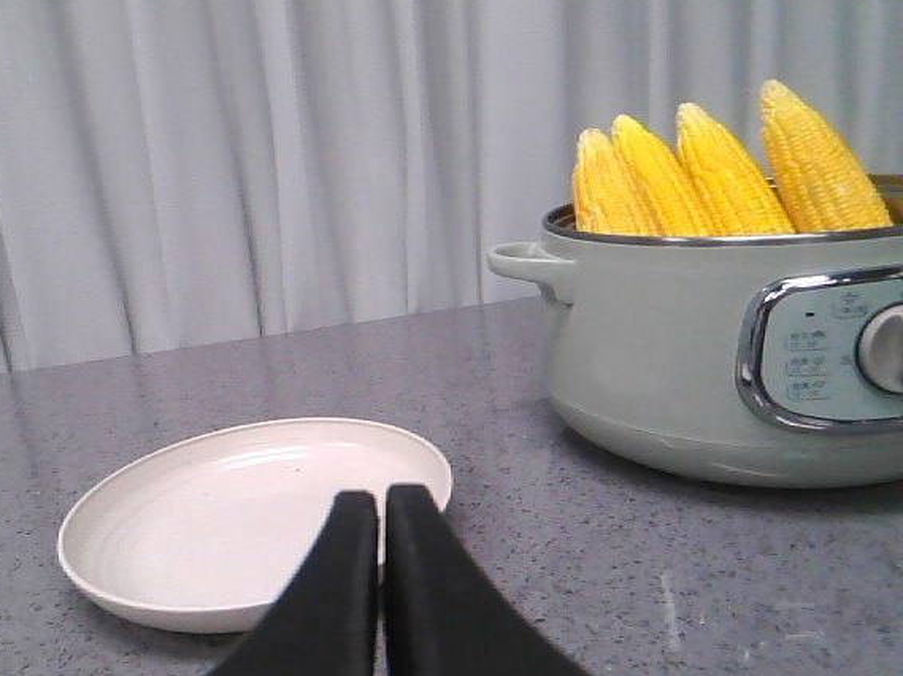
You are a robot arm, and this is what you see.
the white plate lateral position vs fingertips - left by 9.4 cm
forward end effector travel left to the white plate - 24.5 cm
